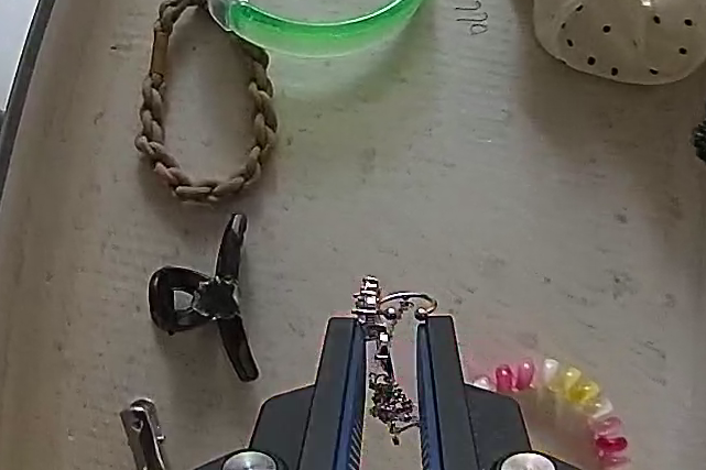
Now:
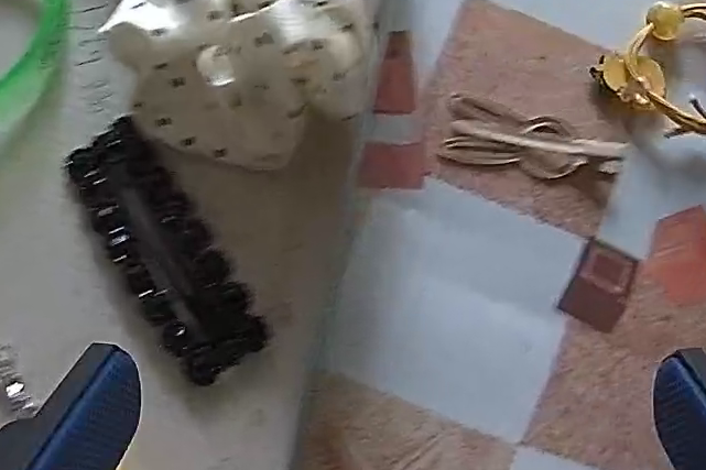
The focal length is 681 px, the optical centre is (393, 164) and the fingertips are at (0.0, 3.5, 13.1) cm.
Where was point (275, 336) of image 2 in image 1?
[674, 228]
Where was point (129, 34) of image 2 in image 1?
out of view
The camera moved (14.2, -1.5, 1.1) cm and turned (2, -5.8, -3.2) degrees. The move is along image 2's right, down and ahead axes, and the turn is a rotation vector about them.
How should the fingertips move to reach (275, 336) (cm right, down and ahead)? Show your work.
In image 1: (674, 228)
Lens distortion: large, but it has little effect on this depth
With the camera's turn undone = (674, 228) rotated by (-2, 5.8, 3.2) degrees = (755, 274)
Disparity in x = 755 − 275 = 480 px
Pixels from centre = 755 − 393 = 362 px
Depth = (focal length × move right − pixels from centre × move ahead) ÷ disparity = (681 × 14.2 − 362 × 1.1) ÷ 480 = (9670.2 − 398.2) ÷ 480 = 9272 ÷ 480 = 19.3 cm
Right of the camera = (x − centre x) × depth ÷ focal length = (275 − 393) × 19.3 ÷ 681 = -3.3 cm
Down from the camera = (y − centre y) × depth ÷ focal length = (336 − 164) × 19.3 ÷ 681 = 4.9 cm
From the fingertips = (right, down, depth) − fingertips = (-3.3, 4.9, 19.3) − (0.0, 3.5, 13.1) = (-3.3, 1.4, 6.2) cm
Between the fingers? no
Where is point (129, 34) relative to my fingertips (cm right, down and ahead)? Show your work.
In image 1: out of view, so can't triangulate
Depth ≈ 17.0 cm
Right of the camera ≈ -7.1 cm
Down from the camera ≈ -3.5 cm
From the fingertips = (right, down, depth) − fingertips = (-7.1, -3.5, 17.0) − (0.0, 3.5, 13.1) = (-7.1, -7.0, 3.9) cm
Between the fingers? no
